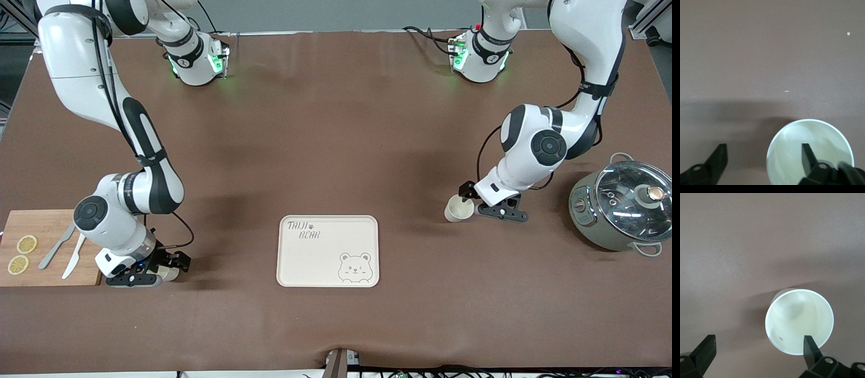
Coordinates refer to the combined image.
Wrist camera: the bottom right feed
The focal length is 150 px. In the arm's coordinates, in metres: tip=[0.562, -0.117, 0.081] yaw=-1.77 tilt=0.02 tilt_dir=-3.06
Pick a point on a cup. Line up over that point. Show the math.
Cup: pixel (799, 322)
Spot straight below the gripper: (762, 318)
Gap right in the image ≈ 0.060 m
Gap up in the image ≈ -0.002 m
Image right, in the arm's axes = (cos(yaw), sin(yaw)) = (cos(-1.77), sin(-1.77)) = (-0.198, -0.980)
Image up, in the arm's axes = (-sin(yaw), cos(yaw)) = (0.980, -0.198)
Move = gap right · image right + gap up · image up = 0.060 · (-0.198, -0.980) + (-0.002) · (0.980, -0.198) = (-0.014, -0.058) m
Goal = tip + move = (0.562, -0.117) + (-0.014, -0.058) = (0.548, -0.175) m
Length of the move = √((-0.014)² + (-0.058)²) = 0.060 m
Lined up before moving (within 0.02 m)? 0.060 ≥ 0.02, so no
